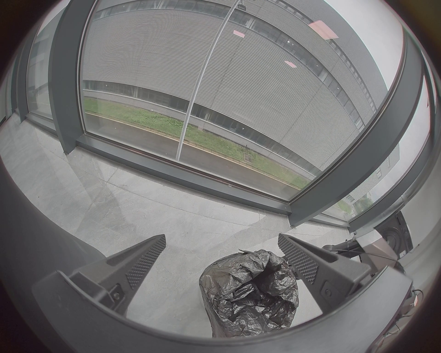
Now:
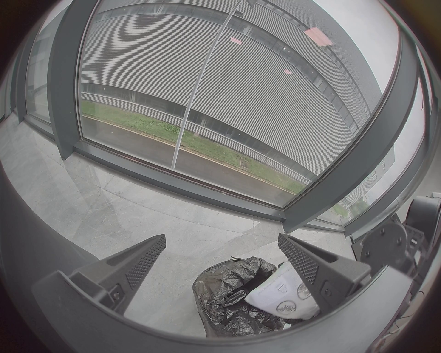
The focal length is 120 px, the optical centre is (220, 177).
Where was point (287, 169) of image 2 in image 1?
[292, 163]
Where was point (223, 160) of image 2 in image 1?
[228, 154]
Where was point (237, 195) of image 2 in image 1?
[241, 189]
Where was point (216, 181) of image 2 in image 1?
[221, 175]
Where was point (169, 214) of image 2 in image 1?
[174, 208]
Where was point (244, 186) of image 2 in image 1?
[248, 181]
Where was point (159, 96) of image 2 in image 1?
[163, 90]
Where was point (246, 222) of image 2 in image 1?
[250, 216]
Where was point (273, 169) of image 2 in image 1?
[277, 163]
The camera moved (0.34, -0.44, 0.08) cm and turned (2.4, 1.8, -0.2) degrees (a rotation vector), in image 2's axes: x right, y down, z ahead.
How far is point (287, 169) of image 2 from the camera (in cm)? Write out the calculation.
Same point in image 1: (292, 163)
Lens distortion: too large to triangulate
Depth ≈ 57.1 cm
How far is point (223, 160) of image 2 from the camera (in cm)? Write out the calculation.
Same point in image 1: (228, 154)
Lens distortion: small
With the camera's turn undone = (228, 154) rotated by (-2.4, -1.8, 0.2) degrees = (224, 159)
Parallax in x = 224 - 223 = 1 px, too small to triangulate
Depth ≈ 55.2 cm
